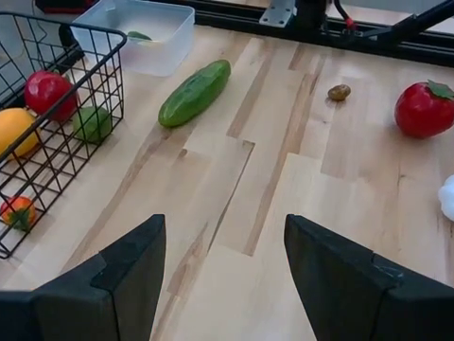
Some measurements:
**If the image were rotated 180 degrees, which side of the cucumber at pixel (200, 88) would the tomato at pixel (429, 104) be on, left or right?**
left

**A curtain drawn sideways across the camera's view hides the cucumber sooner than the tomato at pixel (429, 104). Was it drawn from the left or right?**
left

